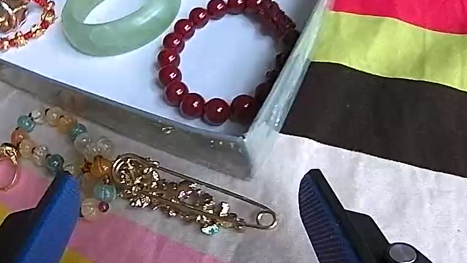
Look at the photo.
The true width of the gold ornate safety-pin brooch at <140, 182> is 17 mm.
